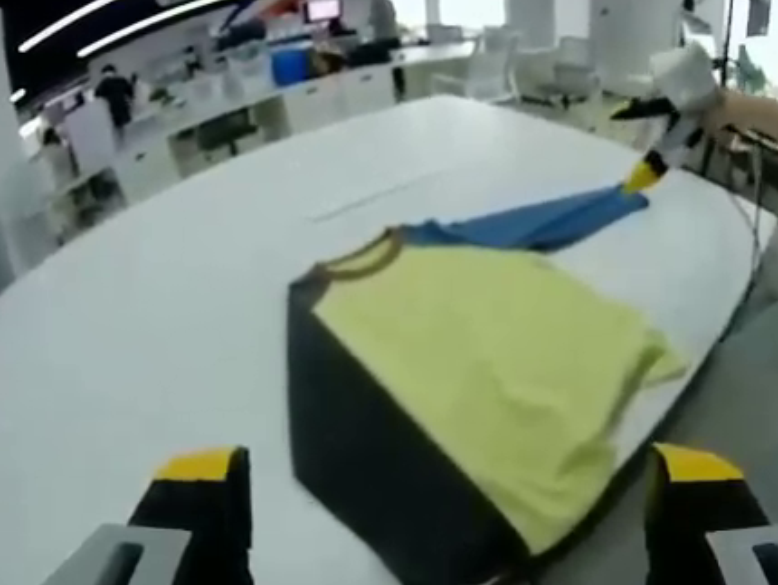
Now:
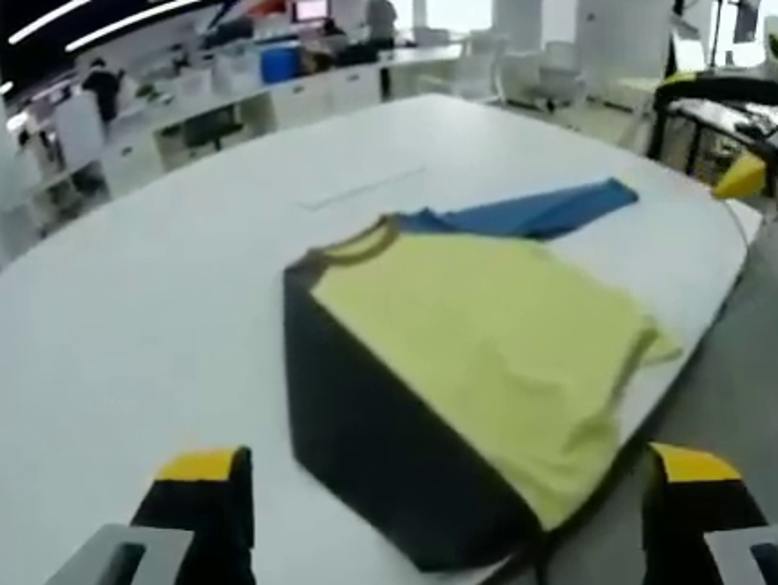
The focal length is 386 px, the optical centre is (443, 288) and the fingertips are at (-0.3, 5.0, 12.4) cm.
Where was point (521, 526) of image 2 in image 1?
[509, 549]
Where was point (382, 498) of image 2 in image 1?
[374, 518]
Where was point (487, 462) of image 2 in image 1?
[476, 486]
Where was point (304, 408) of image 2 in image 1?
[304, 427]
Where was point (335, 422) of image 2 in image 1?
[333, 442]
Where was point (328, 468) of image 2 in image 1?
[325, 487]
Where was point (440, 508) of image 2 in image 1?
[429, 529]
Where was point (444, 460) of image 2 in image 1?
[434, 484]
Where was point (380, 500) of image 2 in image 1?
[372, 519]
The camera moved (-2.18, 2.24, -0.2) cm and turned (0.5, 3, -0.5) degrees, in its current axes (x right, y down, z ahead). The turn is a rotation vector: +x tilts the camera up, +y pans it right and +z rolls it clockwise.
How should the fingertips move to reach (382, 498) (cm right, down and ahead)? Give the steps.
In image 1: (374, 518)
Lens distortion: too large to triangulate
Depth by eye ≈ 24.8 cm
Right of the camera ≈ -4.4 cm
Down from the camera ≈ 15.3 cm
Offset = (right, down, depth) - fingertips = (-4.4, 15.3, 24.8) - (-0.3, 5.0, 12.4) = (-4.1, 10.3, 12.4) cm
Would closing now pinch that exact spot? no
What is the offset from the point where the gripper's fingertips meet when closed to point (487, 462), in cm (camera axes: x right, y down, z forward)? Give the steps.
In image 1: (476, 486)
Lens distortion: noticeable, but triangulation still works here
With the camera's turn undone = (476, 486) rotated by (-0.5, -3, 0.5) degrees = (454, 490)
Disparity in x = 454 - 487 = -33 px
Pixels from centre = 454 - 443 = 11 px
Depth = (focal length × move right - pixels from centre × move ahead) / disparity = (386 × (-2.18) - 11 × (-0.2)) / (-33) = (-841.48 - (-2.2)) / (-33) = -839.28 / (-33) = 25.4 cm
Right of the camera ≈ 3.1 cm
Down from the camera ≈ 12.4 cm
Offset = (right, down, depth) - fingertips = (3.1, 12.4, 25.4) - (-0.3, 5.0, 12.4) = (3.4, 7.4, 13.0) cm
Would closing now pinch that exact spot? no
